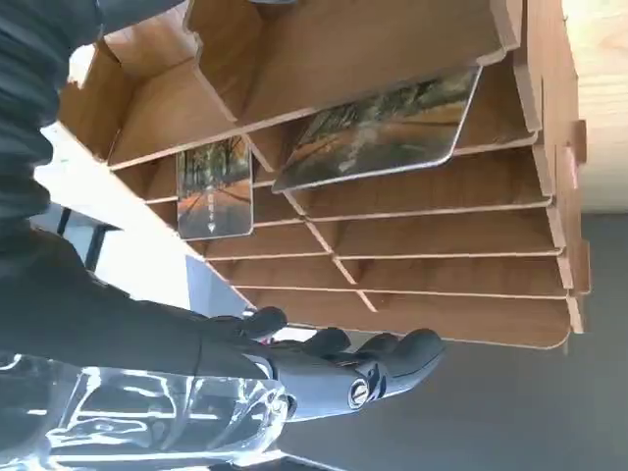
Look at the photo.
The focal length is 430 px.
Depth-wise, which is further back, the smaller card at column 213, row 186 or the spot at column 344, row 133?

smaller card at column 213, row 186

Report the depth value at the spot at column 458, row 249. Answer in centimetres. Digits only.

16.6

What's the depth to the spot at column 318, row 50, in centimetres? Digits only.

14.8

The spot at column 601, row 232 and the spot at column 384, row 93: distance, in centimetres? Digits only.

30.6

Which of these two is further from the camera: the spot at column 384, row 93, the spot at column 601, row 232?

spot at column 601, row 232

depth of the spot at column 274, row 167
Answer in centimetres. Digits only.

17.4

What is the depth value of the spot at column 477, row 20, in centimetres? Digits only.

11.1

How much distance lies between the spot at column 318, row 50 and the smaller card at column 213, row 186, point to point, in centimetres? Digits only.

7.9

